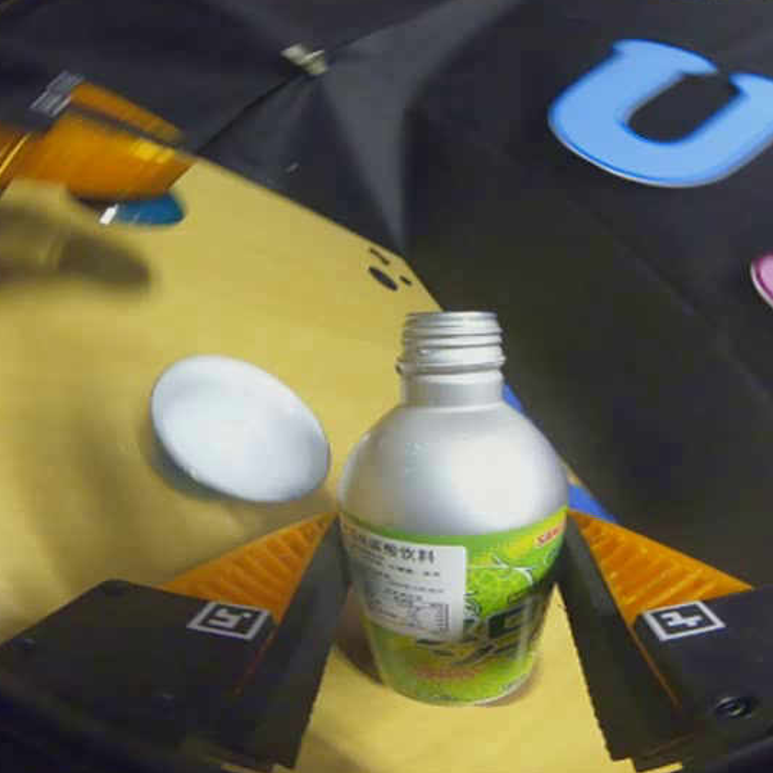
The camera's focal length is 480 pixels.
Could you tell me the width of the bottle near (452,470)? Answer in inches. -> 2.4 inches
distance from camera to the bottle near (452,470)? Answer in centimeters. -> Looks like 11.1 centimeters.
